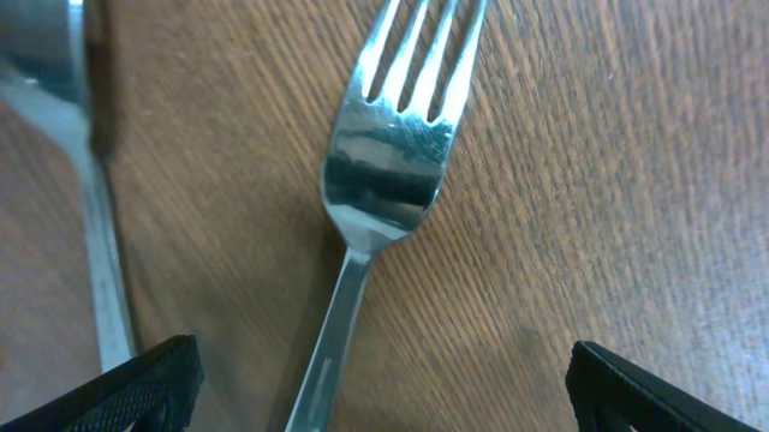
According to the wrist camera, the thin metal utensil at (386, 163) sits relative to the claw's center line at two inches up.
